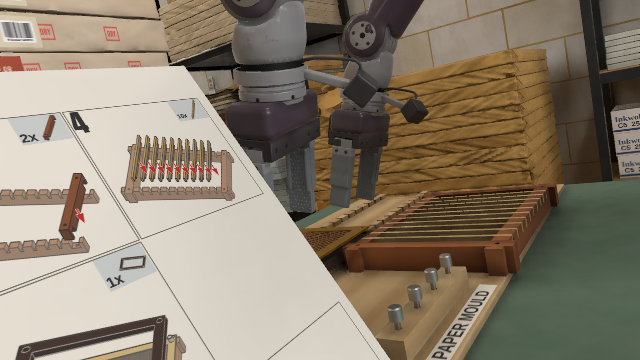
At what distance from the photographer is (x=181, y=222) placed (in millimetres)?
275

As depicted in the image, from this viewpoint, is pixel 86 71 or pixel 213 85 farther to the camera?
pixel 213 85

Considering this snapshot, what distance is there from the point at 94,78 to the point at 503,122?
1669mm

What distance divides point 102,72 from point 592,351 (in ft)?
1.290

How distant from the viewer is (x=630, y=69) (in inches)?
69.64

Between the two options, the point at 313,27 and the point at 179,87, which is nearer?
the point at 179,87

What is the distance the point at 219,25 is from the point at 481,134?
5.178 ft

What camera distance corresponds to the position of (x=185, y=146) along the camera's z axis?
31.2cm

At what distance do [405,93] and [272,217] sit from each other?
1695mm

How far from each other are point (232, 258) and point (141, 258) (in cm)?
5.5

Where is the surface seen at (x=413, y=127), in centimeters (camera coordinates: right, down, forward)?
(37.9, -21.3, 194.6)

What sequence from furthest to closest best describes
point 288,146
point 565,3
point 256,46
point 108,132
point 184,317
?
point 565,3
point 288,146
point 256,46
point 108,132
point 184,317

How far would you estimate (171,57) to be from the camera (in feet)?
9.533

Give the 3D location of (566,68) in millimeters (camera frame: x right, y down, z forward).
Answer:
(1175, -531, 2287)

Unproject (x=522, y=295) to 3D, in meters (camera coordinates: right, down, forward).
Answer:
(0.197, 0.112, 0.466)

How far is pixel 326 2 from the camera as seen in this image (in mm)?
2731

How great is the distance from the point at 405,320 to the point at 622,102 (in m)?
2.272

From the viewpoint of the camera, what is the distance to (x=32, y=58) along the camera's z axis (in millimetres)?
672

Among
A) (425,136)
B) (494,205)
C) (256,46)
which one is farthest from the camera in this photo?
(425,136)

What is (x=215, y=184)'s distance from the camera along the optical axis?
30.9cm

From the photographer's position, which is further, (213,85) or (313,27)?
(213,85)

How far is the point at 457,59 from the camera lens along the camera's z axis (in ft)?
8.399

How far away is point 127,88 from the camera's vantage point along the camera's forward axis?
1.017 ft
